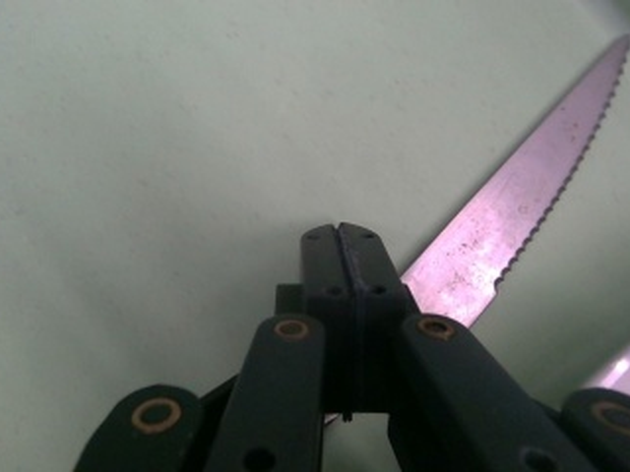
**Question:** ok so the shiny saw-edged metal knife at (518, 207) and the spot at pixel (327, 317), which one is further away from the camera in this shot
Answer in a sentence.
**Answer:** The shiny saw-edged metal knife at (518, 207) is deeper.

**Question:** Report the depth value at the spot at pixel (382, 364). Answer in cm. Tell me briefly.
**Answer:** About 7.8 cm.

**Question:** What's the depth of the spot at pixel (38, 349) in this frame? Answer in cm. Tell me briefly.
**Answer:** Depth: 11.3 cm.

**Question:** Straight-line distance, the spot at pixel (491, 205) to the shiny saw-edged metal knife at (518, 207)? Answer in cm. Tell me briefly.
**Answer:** Estimated: 0.7 cm.

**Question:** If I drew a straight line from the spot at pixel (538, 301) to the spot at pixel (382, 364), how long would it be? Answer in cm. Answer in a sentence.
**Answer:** It comes to 5.5 cm.

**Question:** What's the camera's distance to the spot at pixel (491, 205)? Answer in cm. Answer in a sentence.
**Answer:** It's about 11.1 cm away.

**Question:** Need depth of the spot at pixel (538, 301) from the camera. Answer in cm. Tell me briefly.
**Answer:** Somewhere near 11.0 cm.

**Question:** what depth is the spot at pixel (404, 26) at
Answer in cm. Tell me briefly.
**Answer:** Roughly 11.3 cm.

